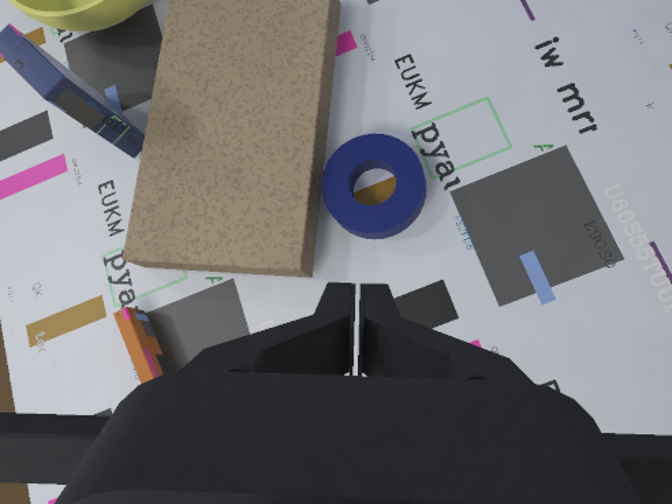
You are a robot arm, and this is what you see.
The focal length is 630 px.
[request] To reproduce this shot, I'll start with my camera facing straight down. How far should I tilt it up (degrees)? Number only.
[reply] 17
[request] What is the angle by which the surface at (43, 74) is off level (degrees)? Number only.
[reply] 0
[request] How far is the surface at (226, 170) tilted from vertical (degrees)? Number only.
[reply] 90
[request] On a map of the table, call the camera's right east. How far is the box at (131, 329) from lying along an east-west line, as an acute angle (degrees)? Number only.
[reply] 62
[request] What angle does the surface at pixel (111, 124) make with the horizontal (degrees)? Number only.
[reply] 90
